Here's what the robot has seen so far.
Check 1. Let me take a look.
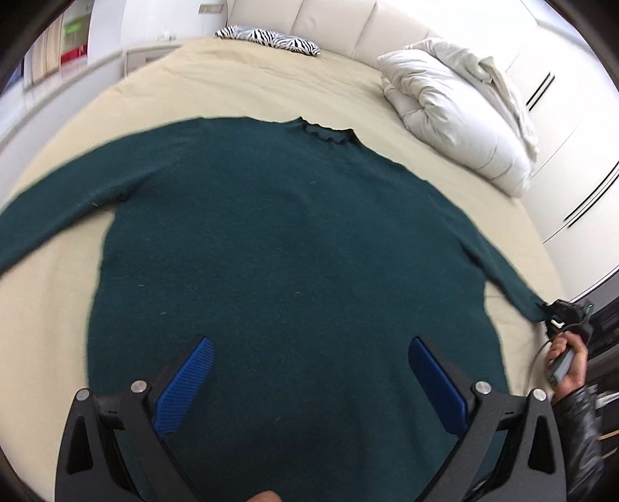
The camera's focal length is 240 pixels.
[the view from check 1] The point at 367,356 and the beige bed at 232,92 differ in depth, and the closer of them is the point at 367,356.
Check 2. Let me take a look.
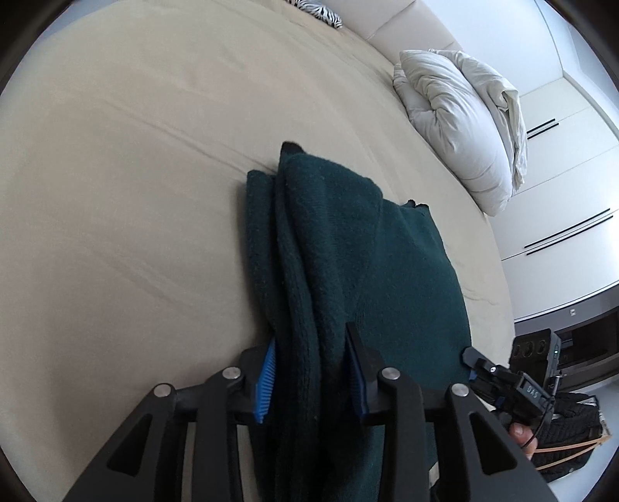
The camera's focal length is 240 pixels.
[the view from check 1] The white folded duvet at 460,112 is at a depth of 16.5 in.
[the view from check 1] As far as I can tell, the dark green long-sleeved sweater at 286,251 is 7.8 in from the camera.
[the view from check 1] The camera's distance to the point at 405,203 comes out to 11.9 in.
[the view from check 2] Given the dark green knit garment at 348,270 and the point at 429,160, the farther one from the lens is the point at 429,160.
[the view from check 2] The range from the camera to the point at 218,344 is 4.4 in.
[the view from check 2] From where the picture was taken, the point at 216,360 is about 4.3 in away.
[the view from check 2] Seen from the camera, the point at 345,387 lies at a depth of 3.8 in.
